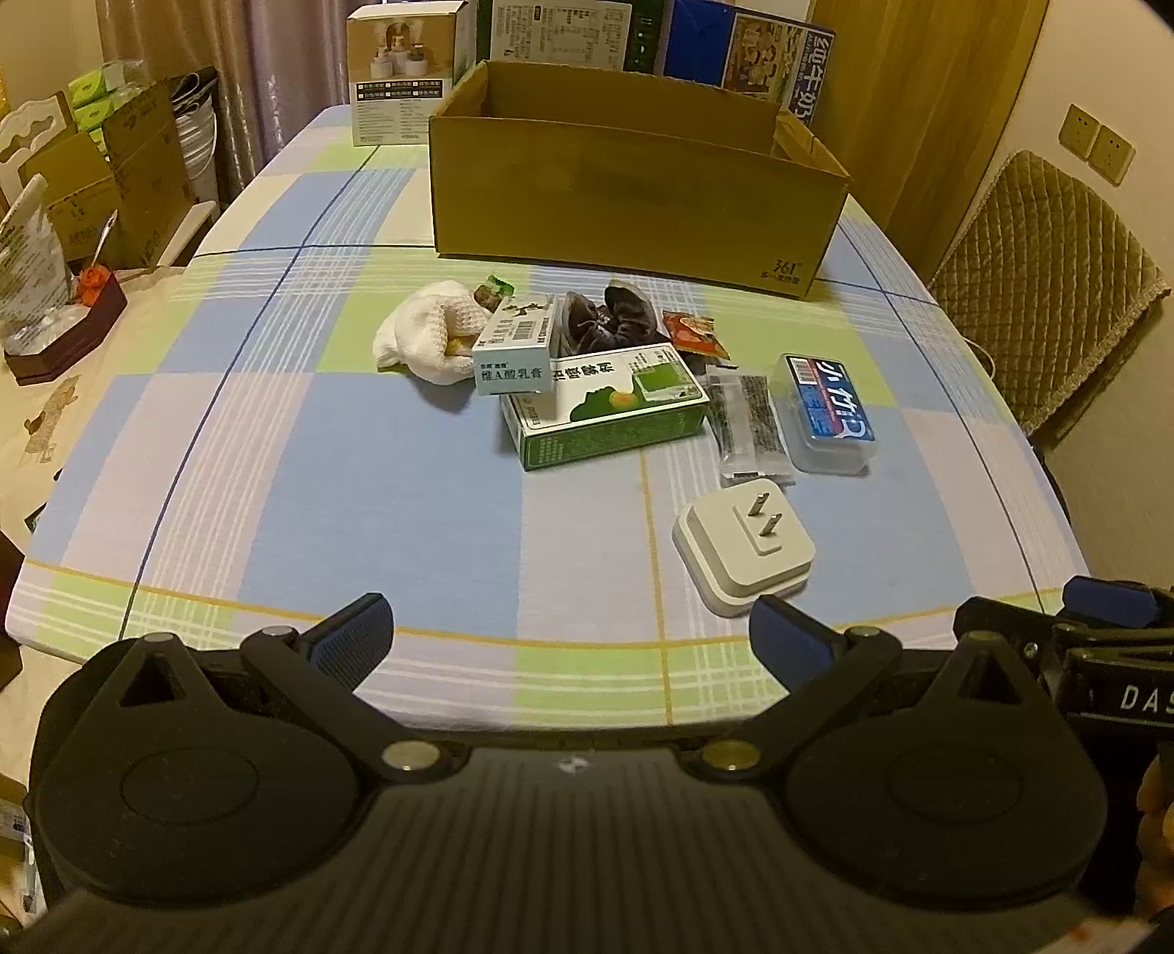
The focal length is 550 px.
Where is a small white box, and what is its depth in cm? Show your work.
Position in the image: (515, 349)
Edges: (476, 343), (557, 346)
Apparent size = sqrt((557 - 476)^2 + (346 - 343)^2) = 81 px
True size: about 4.3 cm
Depth = focal length * true size / apparent size = 550 * 4.3 / 81 = 29.2 cm
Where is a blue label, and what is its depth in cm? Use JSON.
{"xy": [829, 398], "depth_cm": 33.4}
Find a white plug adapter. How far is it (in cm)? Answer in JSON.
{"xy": [743, 544], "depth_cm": 26.3}
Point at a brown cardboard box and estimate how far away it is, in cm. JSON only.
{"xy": [556, 164], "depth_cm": 37.0}
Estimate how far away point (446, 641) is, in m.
0.248
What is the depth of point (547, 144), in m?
0.357
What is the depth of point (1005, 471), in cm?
36.0
